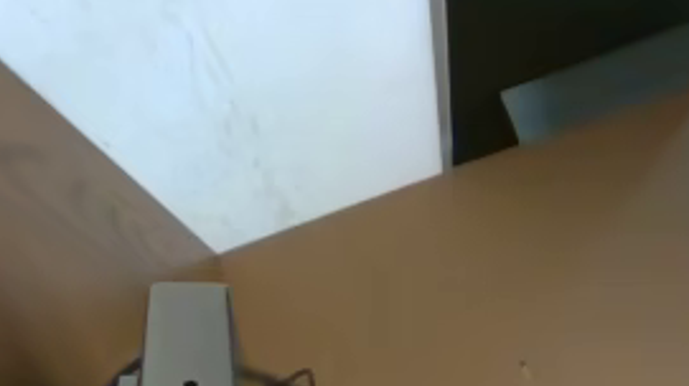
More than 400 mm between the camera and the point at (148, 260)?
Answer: yes
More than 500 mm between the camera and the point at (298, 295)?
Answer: yes
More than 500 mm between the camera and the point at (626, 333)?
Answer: yes
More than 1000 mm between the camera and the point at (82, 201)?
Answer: no
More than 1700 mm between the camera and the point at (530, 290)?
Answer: no
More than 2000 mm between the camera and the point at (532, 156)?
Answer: no
